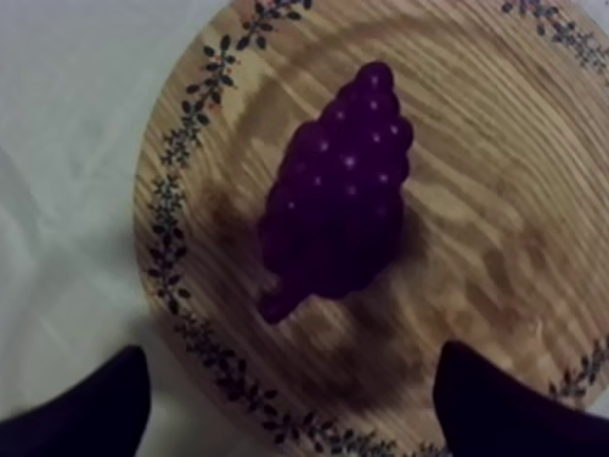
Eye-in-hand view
Looking at this photo, what's the depth of pixel column 569, row 145?
Answer:
The scene depth at pixel column 569, row 145 is 24.3 cm.
Looking at this photo, what's the depth of pixel column 238, row 191?
Answer:
The scene depth at pixel column 238, row 191 is 27.2 cm.
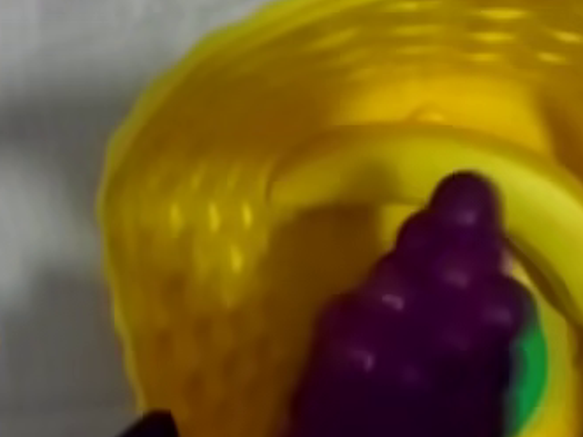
Looking at this photo, what's the depth of pixel column 518, row 161?
Answer:
The scene depth at pixel column 518, row 161 is 23.7 cm.
Looking at this photo, what's the depth of pixel column 208, row 316?
Answer:
The scene depth at pixel column 208, row 316 is 22.4 cm.
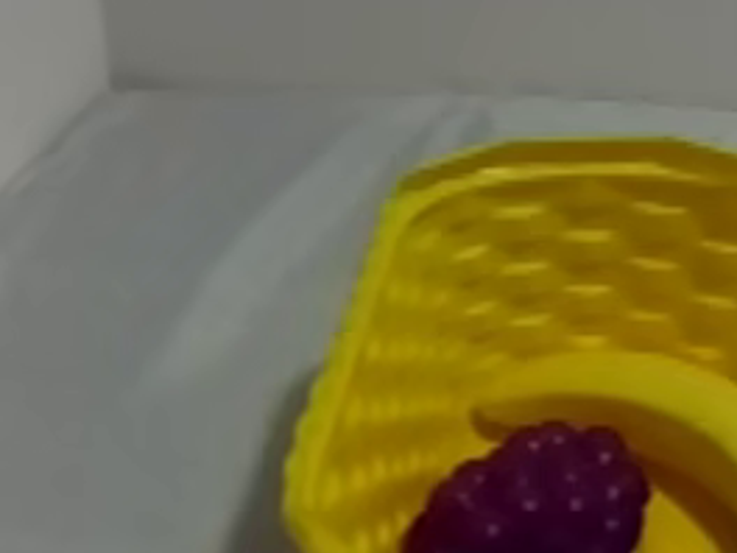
Looking at this photo, what's the depth of pixel column 60, row 15?
Answer:
The scene depth at pixel column 60, row 15 is 67.2 cm.
Looking at this photo, what's the depth of pixel column 85, row 534?
Answer:
The scene depth at pixel column 85, row 534 is 39.7 cm.
